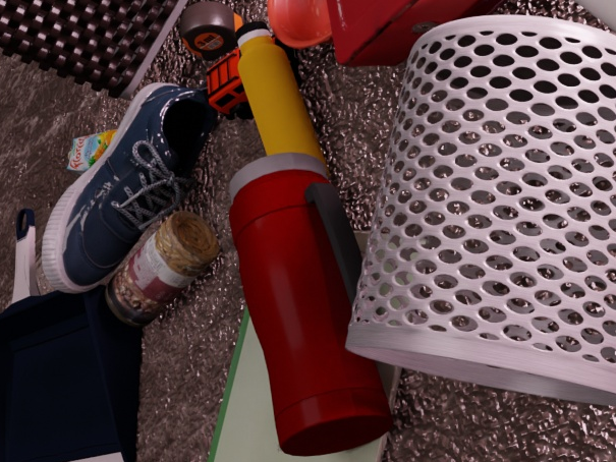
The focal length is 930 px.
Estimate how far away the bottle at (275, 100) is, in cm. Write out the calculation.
Opposite edges: (248, 24), (294, 153)
True size across the line of sight ≈ 11.3 cm
Apparent size = √((294 − 248)² + (153 − 24)²) = 137 px
Distance from the camera = focal length × true size / apparent size = 930 × 11.3 / 137 = 76.7 cm
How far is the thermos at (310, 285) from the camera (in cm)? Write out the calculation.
Opposite edges: (276, 155), (335, 453)
True size across the line of sight ≈ 21.3 cm
Apparent size = √((335 − 276)² + (453 − 155)²) = 304 px
Distance from the camera = focal length × true size / apparent size = 930 × 21.3 / 304 = 65.2 cm
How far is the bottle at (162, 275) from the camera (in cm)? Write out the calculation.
Opposite edges: (114, 314), (206, 222)
True size across the line of sight ≈ 11.8 cm
Apparent size = √((206 − 114)² + (314 − 222)²) = 130 px
Distance from the camera = focal length × true size / apparent size = 930 × 11.8 / 130 = 84.4 cm
